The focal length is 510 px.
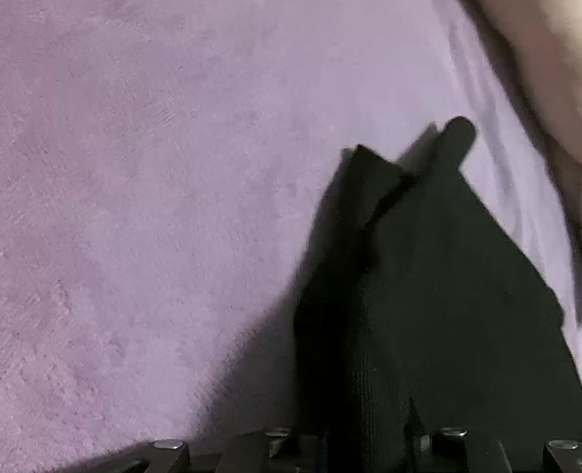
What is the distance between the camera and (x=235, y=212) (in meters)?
0.144

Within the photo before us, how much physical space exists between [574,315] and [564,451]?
0.390m

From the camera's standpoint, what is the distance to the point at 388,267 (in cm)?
17.0

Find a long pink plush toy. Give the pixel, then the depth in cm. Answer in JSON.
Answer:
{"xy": [549, 16], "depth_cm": 35.8}

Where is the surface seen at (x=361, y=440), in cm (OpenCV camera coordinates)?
(1.6, 4.8, 11.3)

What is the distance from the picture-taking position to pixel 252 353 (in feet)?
0.444

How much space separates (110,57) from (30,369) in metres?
0.080

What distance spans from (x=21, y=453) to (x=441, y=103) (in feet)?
0.903

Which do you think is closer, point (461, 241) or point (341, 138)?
point (341, 138)

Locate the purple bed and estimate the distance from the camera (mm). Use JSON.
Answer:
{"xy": [53, 111], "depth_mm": 107}

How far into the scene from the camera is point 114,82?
12.2 centimetres

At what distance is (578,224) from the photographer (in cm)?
46.9

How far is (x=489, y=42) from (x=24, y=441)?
44.1 centimetres

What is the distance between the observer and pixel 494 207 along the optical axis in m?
0.305

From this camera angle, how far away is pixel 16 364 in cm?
8.7

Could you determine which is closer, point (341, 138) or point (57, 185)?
point (57, 185)

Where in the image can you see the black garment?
(426, 274)

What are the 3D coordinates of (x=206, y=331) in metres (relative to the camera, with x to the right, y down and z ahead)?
(-0.022, 0.024, 0.126)

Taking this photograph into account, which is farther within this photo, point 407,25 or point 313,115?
point 407,25

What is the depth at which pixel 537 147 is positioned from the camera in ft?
1.424
